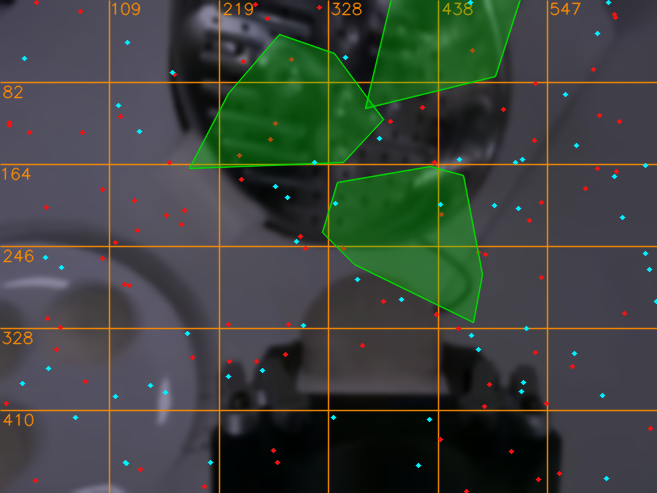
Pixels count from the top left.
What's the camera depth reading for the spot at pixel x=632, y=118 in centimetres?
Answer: 58.0
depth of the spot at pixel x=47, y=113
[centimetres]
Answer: 46.8
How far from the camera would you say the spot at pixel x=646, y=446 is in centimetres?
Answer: 31.4
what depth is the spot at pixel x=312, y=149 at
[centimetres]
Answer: 41.4
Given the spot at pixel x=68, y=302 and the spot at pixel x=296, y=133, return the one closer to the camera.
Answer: spot at pixel x=296, y=133
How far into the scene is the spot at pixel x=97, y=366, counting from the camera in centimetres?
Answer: 48.7
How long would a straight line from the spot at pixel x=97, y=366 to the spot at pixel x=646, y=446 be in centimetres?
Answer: 51.6
